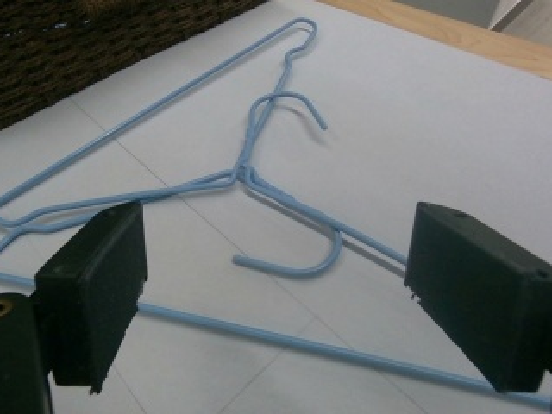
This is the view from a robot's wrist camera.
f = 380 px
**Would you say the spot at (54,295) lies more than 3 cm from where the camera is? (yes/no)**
yes

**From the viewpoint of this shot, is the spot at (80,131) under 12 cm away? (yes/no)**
no

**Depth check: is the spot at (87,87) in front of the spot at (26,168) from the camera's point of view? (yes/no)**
no

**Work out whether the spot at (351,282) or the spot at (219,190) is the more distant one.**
spot at (219,190)

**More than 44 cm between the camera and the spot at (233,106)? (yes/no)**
no

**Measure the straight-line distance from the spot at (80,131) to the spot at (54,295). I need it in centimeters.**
27.3

